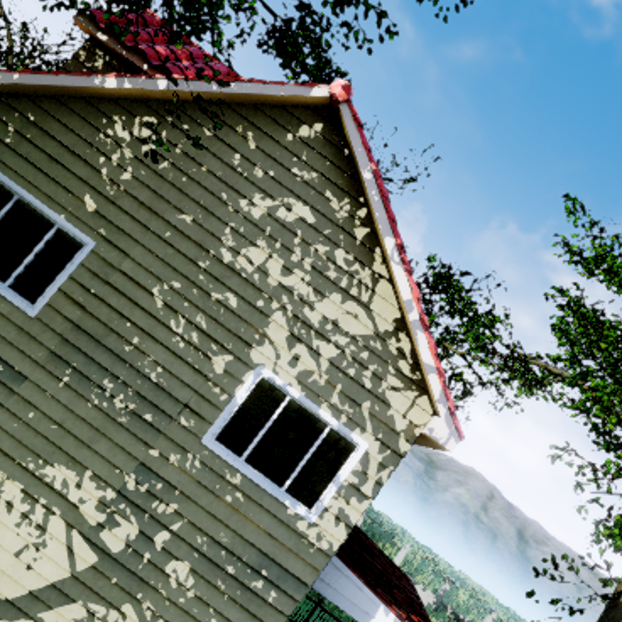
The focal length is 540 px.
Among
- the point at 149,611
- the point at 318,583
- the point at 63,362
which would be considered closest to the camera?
the point at 149,611

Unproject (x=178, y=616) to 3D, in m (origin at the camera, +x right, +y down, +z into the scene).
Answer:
(-1.83, 4.27, 7.35)

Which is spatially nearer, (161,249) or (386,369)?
(386,369)

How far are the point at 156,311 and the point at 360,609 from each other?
615 centimetres

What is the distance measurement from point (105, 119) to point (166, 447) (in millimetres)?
5033

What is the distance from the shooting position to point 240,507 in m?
7.62

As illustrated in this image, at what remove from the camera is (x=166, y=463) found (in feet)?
25.7

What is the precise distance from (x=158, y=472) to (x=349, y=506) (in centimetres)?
277

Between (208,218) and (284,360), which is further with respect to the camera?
(208,218)

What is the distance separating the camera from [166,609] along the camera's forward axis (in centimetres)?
739

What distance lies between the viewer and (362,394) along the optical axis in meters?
7.88

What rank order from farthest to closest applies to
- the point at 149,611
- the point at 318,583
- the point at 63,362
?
the point at 318,583 > the point at 63,362 > the point at 149,611

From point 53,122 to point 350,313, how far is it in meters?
5.30

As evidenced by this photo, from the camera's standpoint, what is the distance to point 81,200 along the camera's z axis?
345 inches

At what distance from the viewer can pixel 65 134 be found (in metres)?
8.97

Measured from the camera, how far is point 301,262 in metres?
8.36

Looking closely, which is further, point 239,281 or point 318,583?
point 318,583

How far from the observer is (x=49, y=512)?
25.5ft

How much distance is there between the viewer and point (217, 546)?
7.53 metres

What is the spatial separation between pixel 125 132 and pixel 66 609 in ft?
22.8

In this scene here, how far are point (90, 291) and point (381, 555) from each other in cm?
999

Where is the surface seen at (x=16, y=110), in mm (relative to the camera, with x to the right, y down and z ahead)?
(-4328, -2910, 9115)

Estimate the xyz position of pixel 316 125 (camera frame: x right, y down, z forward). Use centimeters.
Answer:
(15, -281, 882)
